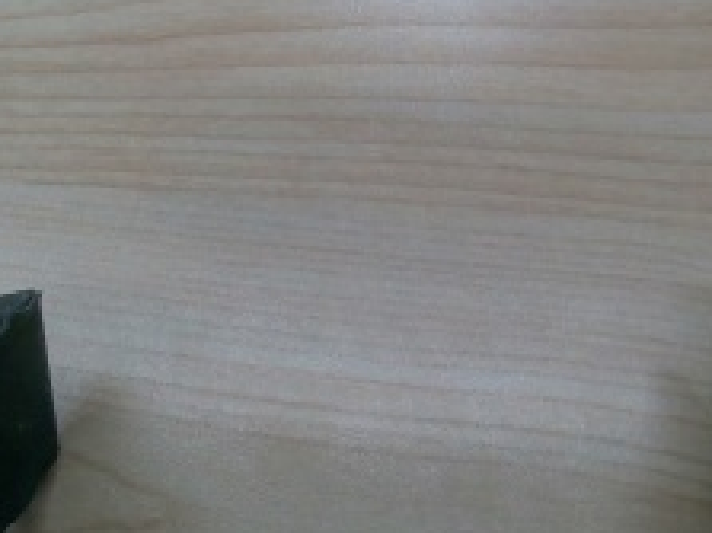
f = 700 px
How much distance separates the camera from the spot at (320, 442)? roughly 10.8 cm
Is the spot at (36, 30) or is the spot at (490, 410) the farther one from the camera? the spot at (36, 30)
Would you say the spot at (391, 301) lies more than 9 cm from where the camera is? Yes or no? yes
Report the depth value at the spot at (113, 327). roughly 11.4 cm
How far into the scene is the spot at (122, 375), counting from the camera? roughly 11.1 cm
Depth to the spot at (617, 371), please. roughly 11.5 cm
